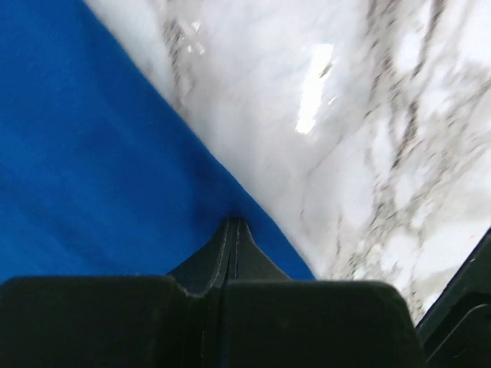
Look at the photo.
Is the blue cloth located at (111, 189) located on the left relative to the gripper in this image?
Yes
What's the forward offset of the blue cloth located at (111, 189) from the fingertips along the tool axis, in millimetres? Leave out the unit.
8
